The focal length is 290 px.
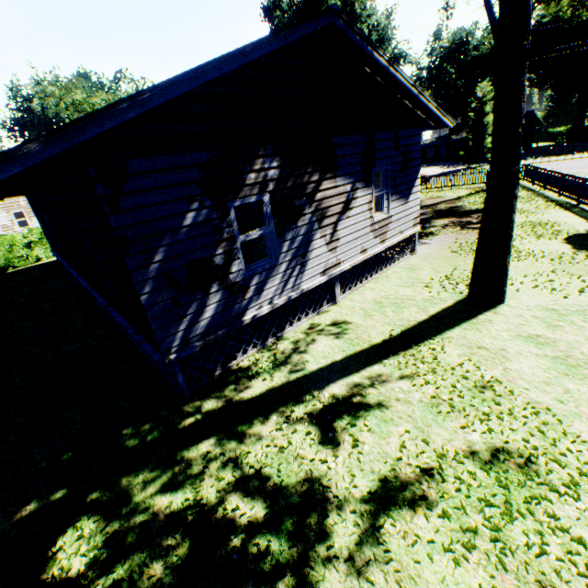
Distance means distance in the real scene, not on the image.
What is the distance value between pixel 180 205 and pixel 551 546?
6.69 metres

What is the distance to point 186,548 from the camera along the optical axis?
3.62 meters

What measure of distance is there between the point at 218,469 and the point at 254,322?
320 cm

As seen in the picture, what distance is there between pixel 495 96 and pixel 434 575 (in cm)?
821

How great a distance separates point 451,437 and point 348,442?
5.05ft

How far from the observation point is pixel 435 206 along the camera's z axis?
765 inches

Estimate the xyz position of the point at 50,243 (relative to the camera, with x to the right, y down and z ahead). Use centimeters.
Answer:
(-1503, -310, 1819)

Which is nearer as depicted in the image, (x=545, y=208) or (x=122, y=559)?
(x=122, y=559)

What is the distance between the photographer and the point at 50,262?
2122cm

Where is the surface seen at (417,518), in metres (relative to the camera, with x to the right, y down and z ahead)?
(1.49, 2.72, 3.56)

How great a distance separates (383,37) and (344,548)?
7390 centimetres

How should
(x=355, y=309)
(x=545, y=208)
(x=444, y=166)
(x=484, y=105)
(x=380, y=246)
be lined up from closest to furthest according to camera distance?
1. (x=355, y=309)
2. (x=380, y=246)
3. (x=545, y=208)
4. (x=484, y=105)
5. (x=444, y=166)

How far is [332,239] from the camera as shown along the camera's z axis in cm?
814

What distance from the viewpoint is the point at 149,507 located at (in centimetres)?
414

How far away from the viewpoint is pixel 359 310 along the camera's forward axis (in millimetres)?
8383

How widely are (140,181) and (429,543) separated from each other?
6.22m

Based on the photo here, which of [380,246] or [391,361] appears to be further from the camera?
[380,246]

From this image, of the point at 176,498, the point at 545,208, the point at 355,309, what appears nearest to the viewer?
the point at 176,498

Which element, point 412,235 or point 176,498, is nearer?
point 176,498

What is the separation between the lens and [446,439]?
4426 millimetres

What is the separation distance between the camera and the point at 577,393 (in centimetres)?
482

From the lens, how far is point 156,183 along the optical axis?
15.8ft

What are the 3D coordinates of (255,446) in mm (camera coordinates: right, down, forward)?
(-621, 2492, 4789)
